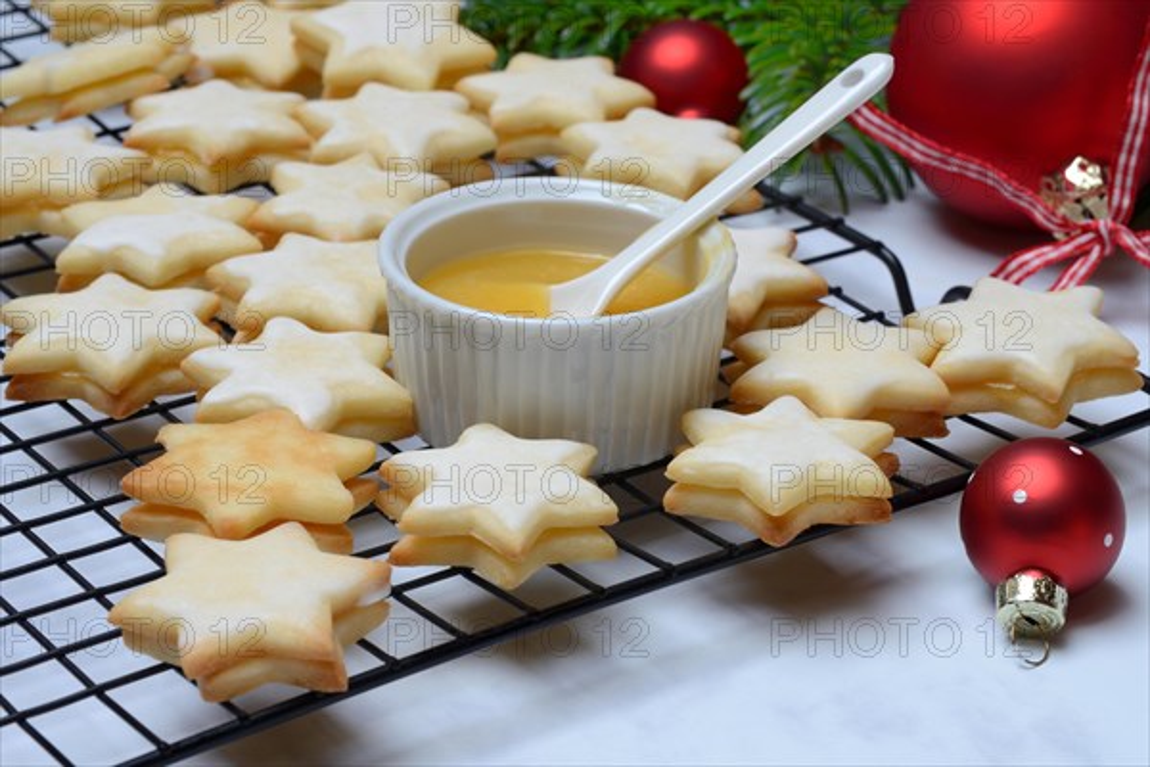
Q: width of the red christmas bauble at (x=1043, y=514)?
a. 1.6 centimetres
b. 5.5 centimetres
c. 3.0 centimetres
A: c
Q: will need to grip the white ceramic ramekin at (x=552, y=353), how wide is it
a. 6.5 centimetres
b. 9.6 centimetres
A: a
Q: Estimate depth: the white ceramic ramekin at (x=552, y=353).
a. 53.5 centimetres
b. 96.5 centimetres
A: a
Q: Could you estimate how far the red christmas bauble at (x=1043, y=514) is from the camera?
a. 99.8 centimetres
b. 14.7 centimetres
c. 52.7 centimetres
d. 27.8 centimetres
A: c
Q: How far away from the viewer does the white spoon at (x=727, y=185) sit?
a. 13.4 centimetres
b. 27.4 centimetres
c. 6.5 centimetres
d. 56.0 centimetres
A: d
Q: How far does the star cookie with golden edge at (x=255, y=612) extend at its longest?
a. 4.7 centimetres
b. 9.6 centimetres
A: a
